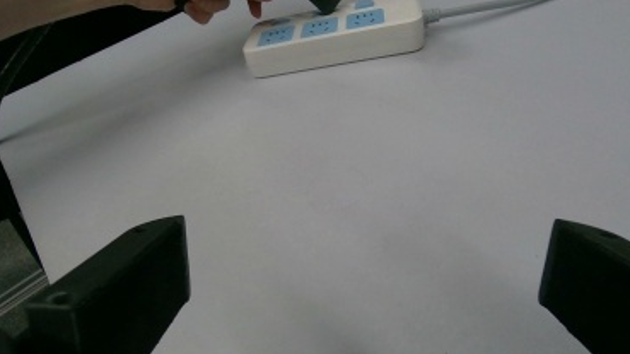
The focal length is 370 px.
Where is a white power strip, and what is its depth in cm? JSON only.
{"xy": [373, 28], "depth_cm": 31.3}
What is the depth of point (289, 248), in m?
0.218
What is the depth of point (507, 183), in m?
0.214
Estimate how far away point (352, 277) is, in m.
0.197
